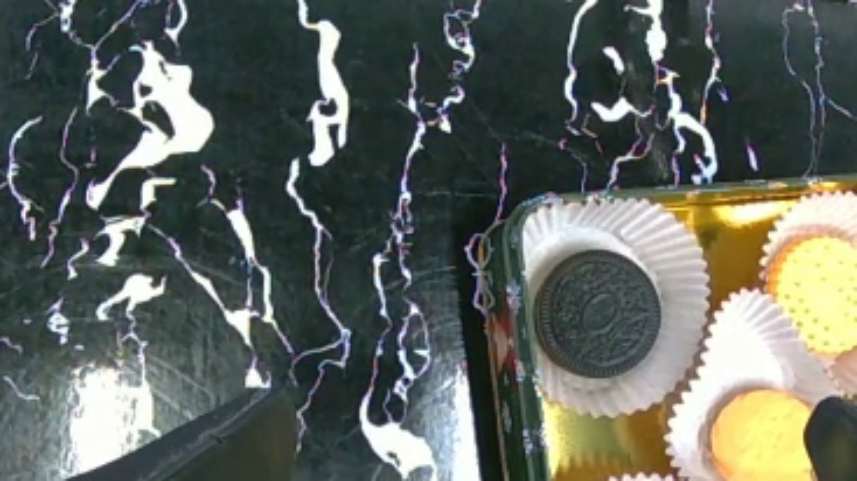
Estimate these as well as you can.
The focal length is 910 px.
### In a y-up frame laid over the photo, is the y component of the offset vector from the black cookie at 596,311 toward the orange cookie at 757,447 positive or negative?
negative

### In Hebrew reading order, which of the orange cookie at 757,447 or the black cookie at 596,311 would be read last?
the black cookie

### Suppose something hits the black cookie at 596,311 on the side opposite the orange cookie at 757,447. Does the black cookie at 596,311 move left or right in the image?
right

